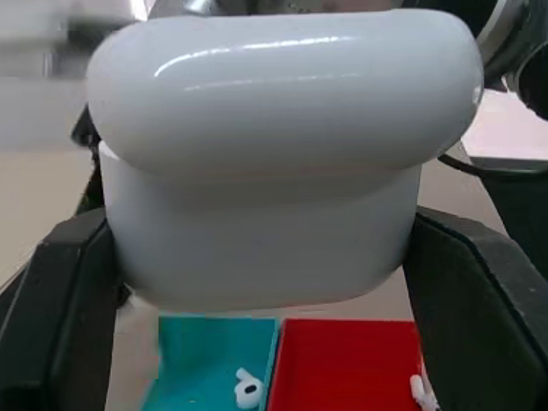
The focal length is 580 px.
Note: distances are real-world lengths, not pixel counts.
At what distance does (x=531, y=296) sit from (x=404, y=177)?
25mm

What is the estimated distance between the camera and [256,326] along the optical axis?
30.9 cm

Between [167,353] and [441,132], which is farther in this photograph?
[167,353]

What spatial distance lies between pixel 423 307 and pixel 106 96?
0.06 metres

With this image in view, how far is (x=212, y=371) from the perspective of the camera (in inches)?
12.23

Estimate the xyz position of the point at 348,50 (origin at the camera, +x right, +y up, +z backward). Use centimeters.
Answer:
(0.9, 2.0, -7.4)

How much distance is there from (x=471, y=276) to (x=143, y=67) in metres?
0.05

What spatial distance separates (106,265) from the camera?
0.284ft

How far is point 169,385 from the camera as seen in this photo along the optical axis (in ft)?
0.99

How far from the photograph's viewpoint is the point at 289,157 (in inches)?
2.97

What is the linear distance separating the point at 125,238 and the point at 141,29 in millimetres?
32

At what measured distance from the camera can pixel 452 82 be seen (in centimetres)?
7.5

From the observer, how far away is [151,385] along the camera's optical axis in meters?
0.30

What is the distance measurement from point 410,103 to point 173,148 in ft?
0.10

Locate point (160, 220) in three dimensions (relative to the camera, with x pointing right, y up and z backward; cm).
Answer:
(-1.7, -0.2, -8.5)

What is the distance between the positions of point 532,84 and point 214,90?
26.7 centimetres

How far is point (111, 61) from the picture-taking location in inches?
2.83

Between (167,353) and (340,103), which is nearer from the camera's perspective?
(340,103)

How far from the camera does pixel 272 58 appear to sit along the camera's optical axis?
72 millimetres

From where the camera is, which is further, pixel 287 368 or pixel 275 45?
pixel 287 368

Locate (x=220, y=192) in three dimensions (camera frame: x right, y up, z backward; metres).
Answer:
(-0.008, 0.002, -0.084)
